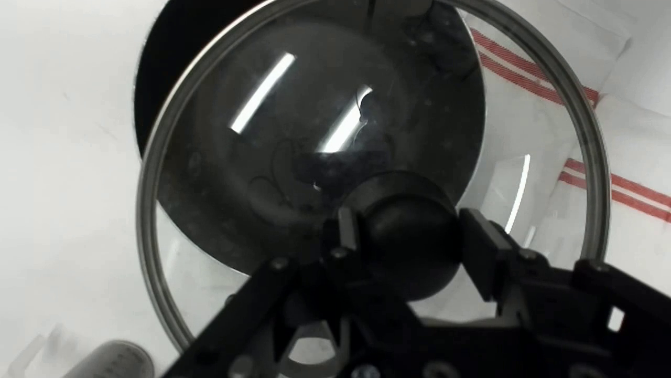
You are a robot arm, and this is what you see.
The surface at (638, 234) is 0.0cm above the work surface.
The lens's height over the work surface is 37.9cm.
